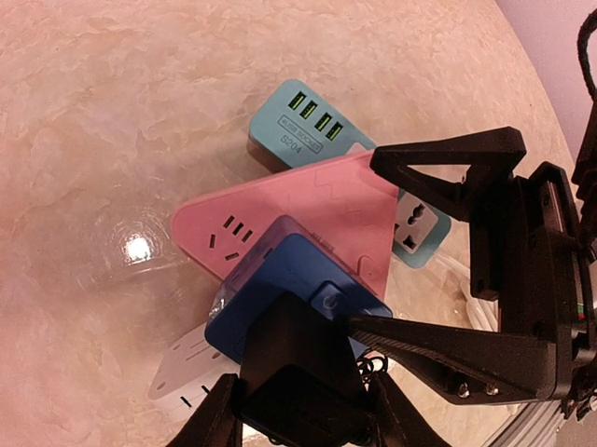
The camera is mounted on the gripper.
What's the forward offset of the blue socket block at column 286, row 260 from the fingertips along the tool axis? Approx. 1.7 in
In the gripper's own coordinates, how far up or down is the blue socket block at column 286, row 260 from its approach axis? Up: 0.8 in
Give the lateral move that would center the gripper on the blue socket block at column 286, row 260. Left: 0.2 in
